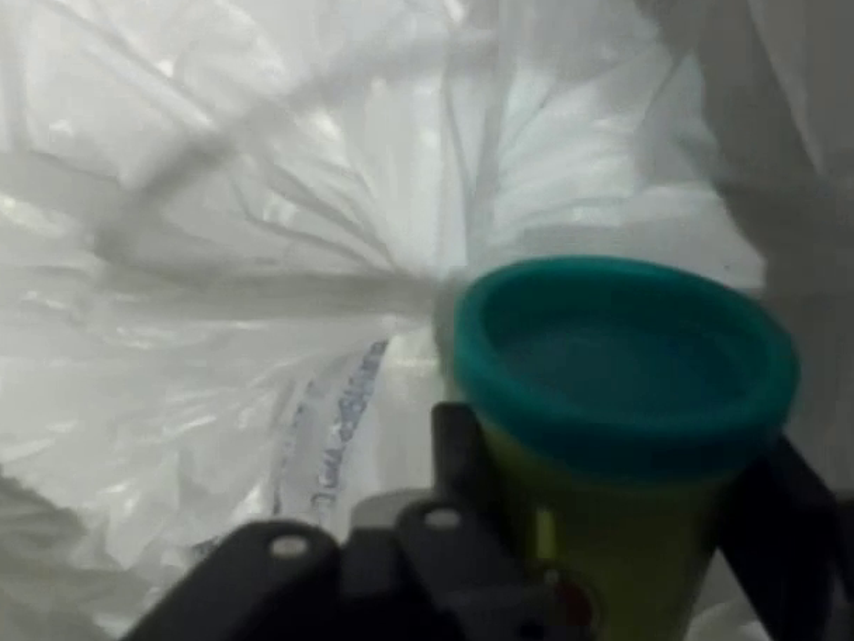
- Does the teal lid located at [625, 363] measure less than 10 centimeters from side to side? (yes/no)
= Yes.
